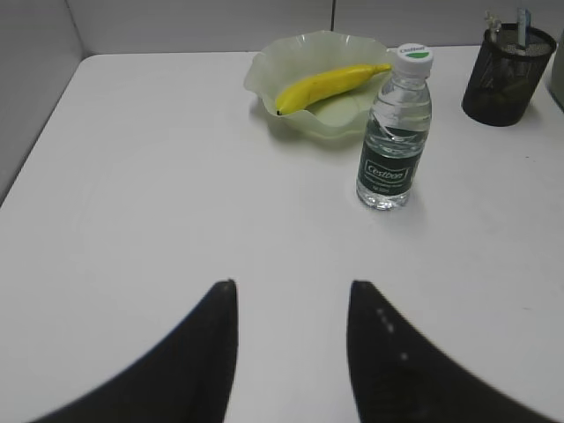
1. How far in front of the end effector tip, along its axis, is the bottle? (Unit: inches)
11.2
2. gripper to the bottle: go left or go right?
right
